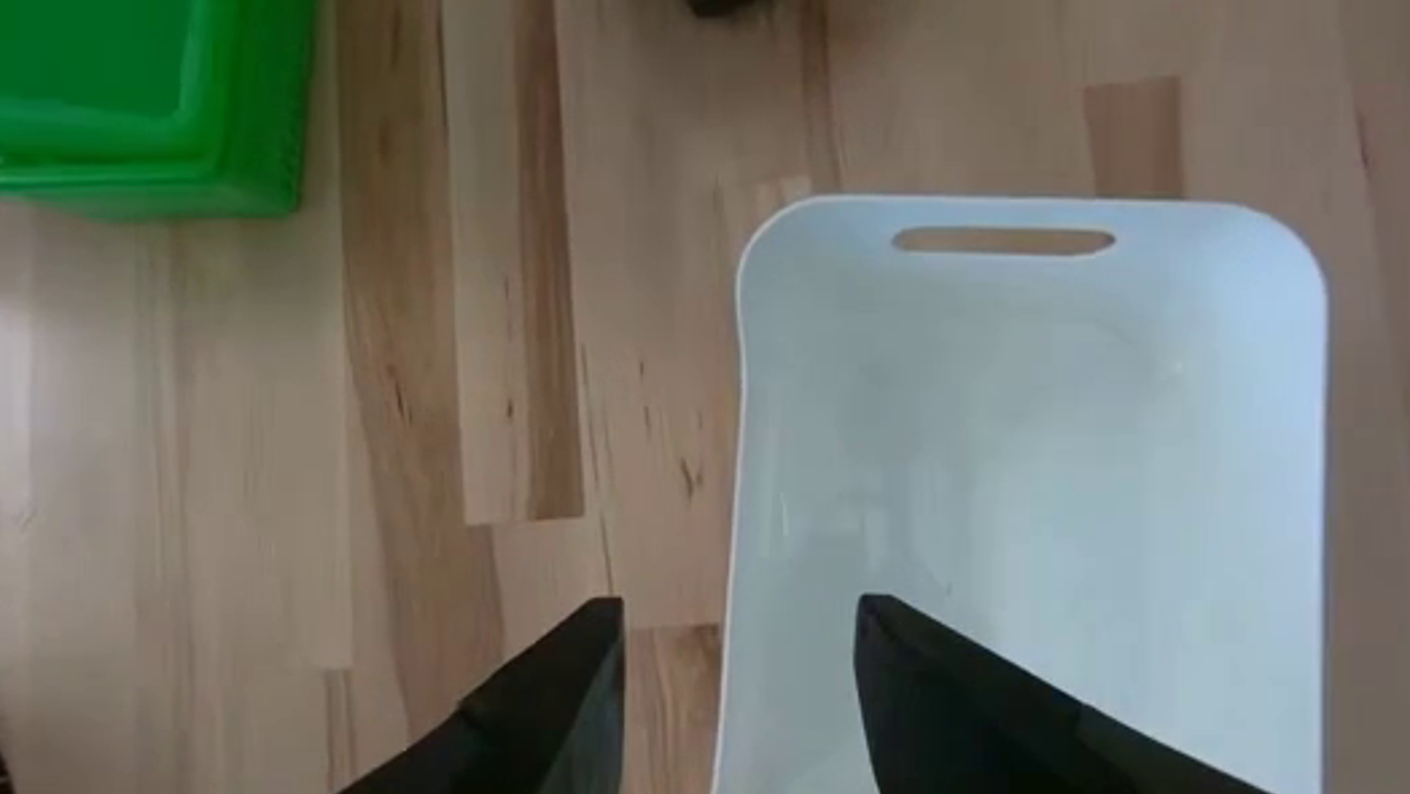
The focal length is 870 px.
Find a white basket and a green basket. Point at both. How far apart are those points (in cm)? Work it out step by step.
White basket: at (1031, 418), depth ≈ 29.2 cm
Green basket: at (224, 176), depth ≈ 29.1 cm
Difference across the image ≈ 28.4 cm
Depth difference = 29.2 - 29.1 = 0.1 cm
Distance = √(difference across the image² + depth difference²) = √(28.4² + 0.1²) = 28.4 cm
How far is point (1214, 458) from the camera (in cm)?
26.5
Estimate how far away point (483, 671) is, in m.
0.314
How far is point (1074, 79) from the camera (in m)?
0.304
